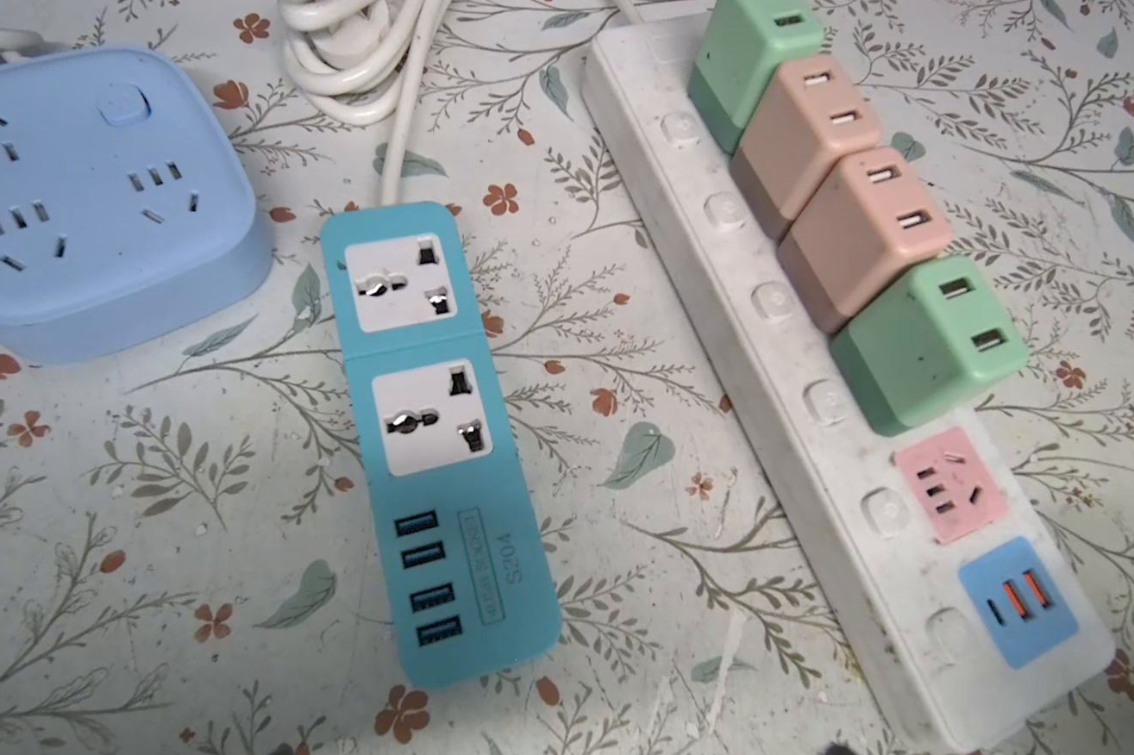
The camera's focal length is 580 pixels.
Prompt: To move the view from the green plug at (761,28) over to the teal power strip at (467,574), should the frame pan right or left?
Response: left

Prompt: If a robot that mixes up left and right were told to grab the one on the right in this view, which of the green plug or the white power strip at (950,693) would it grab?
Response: the green plug

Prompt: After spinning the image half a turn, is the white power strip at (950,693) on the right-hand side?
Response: no

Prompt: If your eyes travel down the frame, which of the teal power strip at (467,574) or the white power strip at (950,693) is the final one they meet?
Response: the white power strip

